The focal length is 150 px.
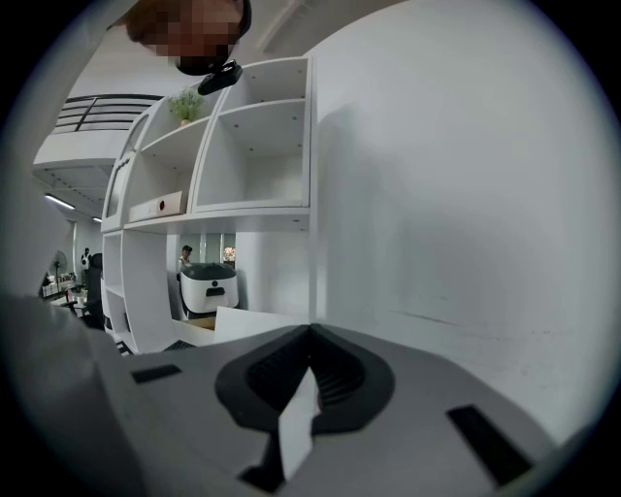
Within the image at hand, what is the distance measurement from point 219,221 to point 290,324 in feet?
1.375

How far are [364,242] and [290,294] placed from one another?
47.7 cm

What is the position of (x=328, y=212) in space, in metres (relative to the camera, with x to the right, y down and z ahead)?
(0.068, -0.149, 0.573)

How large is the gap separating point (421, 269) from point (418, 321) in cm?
12.7

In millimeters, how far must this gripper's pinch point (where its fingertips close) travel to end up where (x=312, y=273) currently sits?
161

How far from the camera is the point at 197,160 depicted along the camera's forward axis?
0.293 meters

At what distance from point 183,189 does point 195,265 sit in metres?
0.849

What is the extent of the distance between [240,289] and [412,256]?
1564 mm

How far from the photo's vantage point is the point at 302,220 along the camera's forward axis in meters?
0.333

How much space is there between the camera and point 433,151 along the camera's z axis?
0.852 ft

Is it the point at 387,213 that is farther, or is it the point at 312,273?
the point at 387,213

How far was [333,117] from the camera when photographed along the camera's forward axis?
21.66 inches

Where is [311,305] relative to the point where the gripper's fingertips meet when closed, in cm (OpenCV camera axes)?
(0.8, 5.0, 15.4)

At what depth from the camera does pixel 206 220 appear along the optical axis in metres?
0.314

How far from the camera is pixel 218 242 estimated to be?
4.773 meters

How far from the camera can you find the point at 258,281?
1131 millimetres

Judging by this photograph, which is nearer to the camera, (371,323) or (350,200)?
(371,323)

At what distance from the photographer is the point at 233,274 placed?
4.316 ft

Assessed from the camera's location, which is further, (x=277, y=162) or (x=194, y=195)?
(x=277, y=162)

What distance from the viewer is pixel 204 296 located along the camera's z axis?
41.33 inches

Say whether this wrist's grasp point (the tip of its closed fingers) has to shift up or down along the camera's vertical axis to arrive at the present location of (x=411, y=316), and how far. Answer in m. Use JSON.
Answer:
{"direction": "down", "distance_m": 0.113}

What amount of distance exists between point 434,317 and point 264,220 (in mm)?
455

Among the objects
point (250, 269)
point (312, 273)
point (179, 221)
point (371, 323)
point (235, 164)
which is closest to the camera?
point (312, 273)

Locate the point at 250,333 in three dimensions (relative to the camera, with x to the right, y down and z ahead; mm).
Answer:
(-231, 320, 491)

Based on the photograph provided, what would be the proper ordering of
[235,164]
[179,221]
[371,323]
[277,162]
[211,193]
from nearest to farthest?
[179,221] → [211,193] → [371,323] → [235,164] → [277,162]

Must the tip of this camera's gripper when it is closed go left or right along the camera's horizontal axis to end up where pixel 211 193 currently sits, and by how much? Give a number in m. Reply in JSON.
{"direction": "left", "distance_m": 0.264}

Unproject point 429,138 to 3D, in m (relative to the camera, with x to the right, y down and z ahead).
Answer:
(0.304, -0.286, 0.261)
